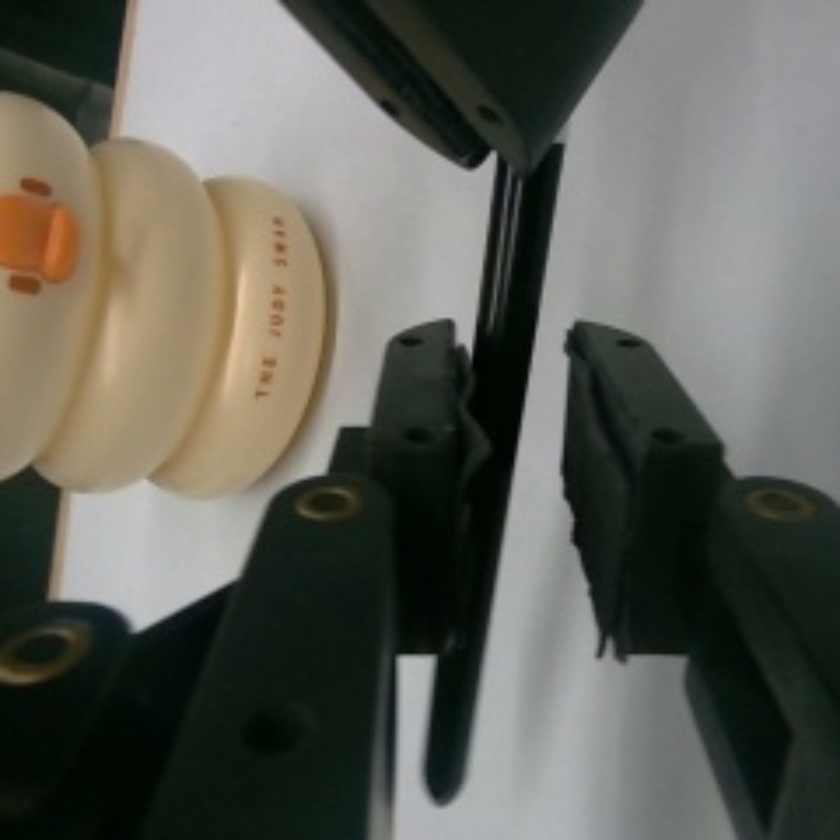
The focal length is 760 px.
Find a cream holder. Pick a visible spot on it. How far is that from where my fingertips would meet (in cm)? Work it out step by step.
Where the fingertips would meet: pixel (530, 434), depth ≈ 11.2 cm
Cream holder: pixel (110, 323), depth ≈ 18.2 cm
Forward = object depth - fingertip depth = 18.2 - 11.2 = 7.0 cm
Right of the fingertips ≈ -9.5 cm
Down from the fingertips ≈ -2.5 cm
Total distance = √(forward² + right² + down²) = √(7.0² + (-9.5)² + (-2.5)²) = 12.1 cm
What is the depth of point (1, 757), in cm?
5.1
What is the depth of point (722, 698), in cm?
7.4
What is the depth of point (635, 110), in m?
0.15
